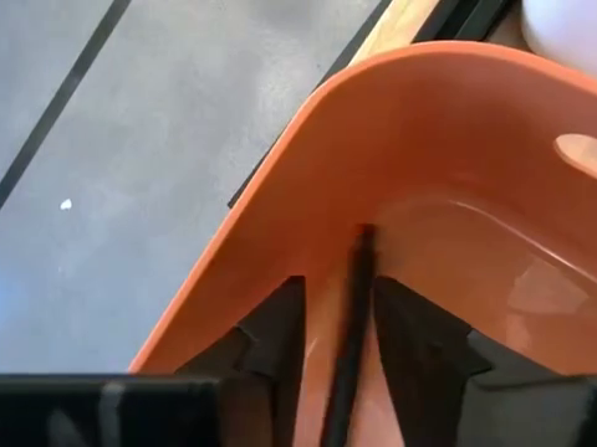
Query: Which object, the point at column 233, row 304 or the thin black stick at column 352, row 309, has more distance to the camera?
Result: The thin black stick at column 352, row 309.
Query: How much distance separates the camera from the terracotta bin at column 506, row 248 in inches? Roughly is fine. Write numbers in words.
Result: Five inches.
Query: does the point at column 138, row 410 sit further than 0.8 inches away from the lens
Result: Yes.
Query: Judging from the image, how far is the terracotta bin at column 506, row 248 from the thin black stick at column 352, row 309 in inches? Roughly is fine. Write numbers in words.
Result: Two inches.
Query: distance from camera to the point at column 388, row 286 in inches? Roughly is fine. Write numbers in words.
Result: Four inches.
